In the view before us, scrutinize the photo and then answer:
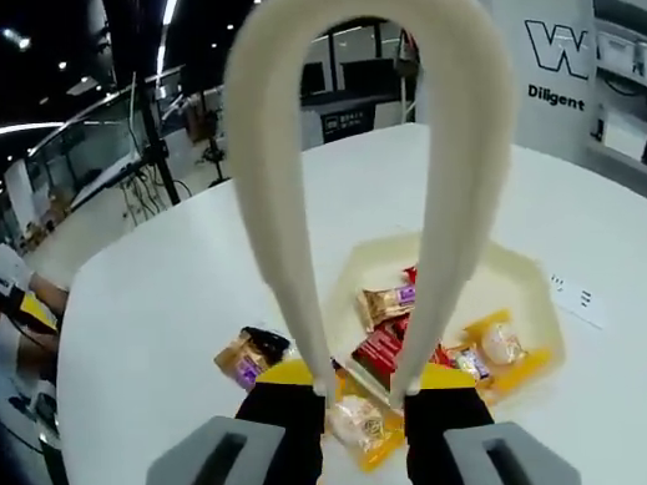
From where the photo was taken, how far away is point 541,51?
114.5 cm

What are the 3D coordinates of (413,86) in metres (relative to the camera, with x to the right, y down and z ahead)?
(0.807, -1.497, 2.082)

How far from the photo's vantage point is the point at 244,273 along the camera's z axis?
315 millimetres

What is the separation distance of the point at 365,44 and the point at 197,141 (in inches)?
116.72

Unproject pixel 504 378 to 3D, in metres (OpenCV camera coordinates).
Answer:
(0.121, 0.096, 0.132)

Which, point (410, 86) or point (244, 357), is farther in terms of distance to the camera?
point (410, 86)

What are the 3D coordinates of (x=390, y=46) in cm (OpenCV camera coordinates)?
(75.3, -248.2, 256.4)

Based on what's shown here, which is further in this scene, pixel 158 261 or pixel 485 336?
pixel 158 261

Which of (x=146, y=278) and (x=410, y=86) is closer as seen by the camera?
(x=146, y=278)

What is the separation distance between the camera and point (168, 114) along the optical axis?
333.6 centimetres

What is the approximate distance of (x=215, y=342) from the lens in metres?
0.23

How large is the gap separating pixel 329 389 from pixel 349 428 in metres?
0.10

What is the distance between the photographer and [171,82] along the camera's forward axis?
11.037 feet

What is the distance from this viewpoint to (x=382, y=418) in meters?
0.14

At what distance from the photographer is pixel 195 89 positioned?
2.04 metres

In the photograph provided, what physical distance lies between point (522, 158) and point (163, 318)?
2.665 feet

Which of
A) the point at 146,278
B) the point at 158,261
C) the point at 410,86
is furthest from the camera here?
the point at 410,86

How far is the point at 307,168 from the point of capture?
589 millimetres

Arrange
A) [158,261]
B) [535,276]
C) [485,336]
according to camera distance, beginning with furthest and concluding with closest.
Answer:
[158,261]
[535,276]
[485,336]

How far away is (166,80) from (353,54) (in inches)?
126.08

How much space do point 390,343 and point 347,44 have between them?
13.584ft

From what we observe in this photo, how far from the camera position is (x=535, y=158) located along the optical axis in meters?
0.51

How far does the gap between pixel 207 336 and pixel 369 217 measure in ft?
0.87
